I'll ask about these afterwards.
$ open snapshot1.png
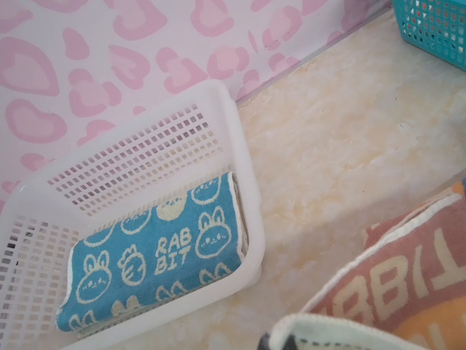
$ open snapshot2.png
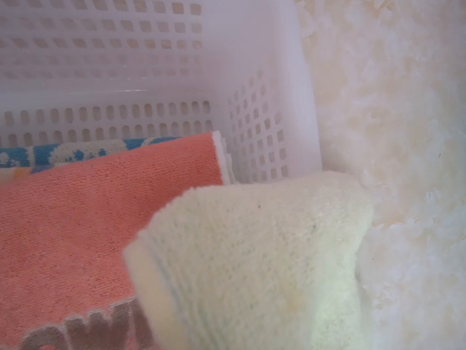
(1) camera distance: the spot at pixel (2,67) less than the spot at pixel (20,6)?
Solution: No
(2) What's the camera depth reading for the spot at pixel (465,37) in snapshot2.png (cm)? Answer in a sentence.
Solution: The distance between the lens and the spot at pixel (465,37) in snapshot2.png is 29.3 centimetres.
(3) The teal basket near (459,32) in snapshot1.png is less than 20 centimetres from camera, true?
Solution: No
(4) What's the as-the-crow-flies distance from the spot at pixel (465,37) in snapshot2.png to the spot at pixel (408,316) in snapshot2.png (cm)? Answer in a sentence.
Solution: In the real scene, the spot at pixel (465,37) in snapshot2.png and the spot at pixel (408,316) in snapshot2.png are separated by 32.0 centimetres, point to point.
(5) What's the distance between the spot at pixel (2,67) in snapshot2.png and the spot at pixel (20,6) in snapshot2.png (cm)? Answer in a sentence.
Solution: The estimated distance from the spot at pixel (20,6) in snapshot2.png to the spot at pixel (2,67) in snapshot2.png is 5.5 centimetres.
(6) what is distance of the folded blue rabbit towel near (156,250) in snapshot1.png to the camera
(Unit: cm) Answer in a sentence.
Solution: The camera is separated from the folded blue rabbit towel near (156,250) in snapshot1.png by 36.3 centimetres.
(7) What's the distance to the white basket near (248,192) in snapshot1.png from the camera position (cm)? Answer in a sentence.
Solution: The white basket near (248,192) in snapshot1.png appears at a camera distance of 23.5 centimetres.
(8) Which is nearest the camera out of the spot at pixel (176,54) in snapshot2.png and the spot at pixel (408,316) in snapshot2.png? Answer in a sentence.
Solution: From the camera's viewpoint, the closer of the spot at pixel (176,54) in snapshot2.png and the spot at pixel (408,316) in snapshot2.png is the spot at pixel (176,54) in snapshot2.png.
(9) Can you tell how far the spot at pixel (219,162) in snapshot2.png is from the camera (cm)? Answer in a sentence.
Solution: Relative to the camera, the spot at pixel (219,162) in snapshot2.png sits at a depth of 18.3 centimetres.
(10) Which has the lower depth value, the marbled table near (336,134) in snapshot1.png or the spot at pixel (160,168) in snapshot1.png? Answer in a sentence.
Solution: Checking the marbled table near (336,134) in snapshot1.png against the spot at pixel (160,168) in snapshot1.png, the one with less depth is the marbled table near (336,134) in snapshot1.png.
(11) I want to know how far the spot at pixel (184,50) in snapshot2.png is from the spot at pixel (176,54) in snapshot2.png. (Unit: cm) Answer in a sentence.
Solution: The distance separating the spot at pixel (184,50) in snapshot2.png and the spot at pixel (176,54) in snapshot2.png is roughly 0.7 centimetres.
